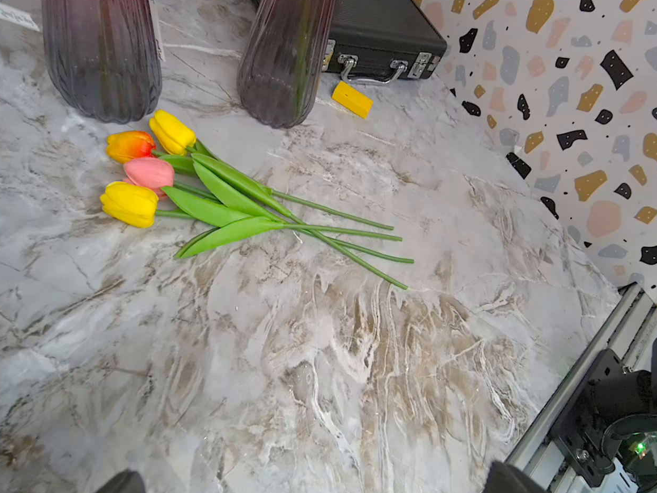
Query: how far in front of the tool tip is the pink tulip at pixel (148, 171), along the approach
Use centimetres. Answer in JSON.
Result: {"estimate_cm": 26.6}
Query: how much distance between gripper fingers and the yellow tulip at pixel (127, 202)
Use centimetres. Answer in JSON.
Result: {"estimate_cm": 29.2}
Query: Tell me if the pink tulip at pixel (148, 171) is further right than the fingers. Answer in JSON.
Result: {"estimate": false}
